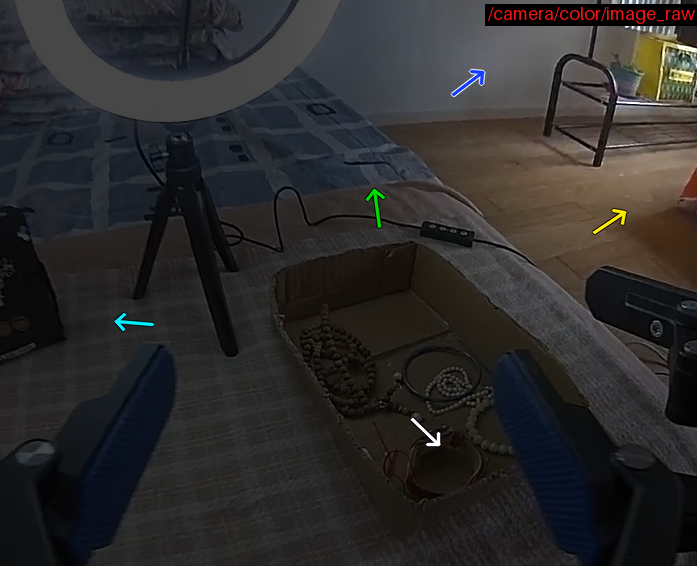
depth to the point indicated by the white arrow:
14.3 inches
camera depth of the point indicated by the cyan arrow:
18.9 inches
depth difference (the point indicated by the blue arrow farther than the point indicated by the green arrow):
48.1 inches
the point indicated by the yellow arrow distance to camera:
57.5 inches
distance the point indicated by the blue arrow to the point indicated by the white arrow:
77.0 inches
